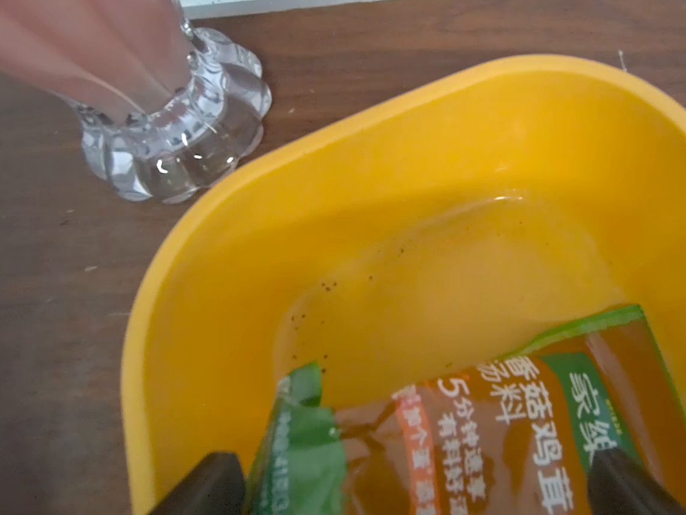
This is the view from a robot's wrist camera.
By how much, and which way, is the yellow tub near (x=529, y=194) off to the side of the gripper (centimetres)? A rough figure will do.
6 centimetres right
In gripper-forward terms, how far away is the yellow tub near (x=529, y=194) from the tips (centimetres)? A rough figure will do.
10 centimetres
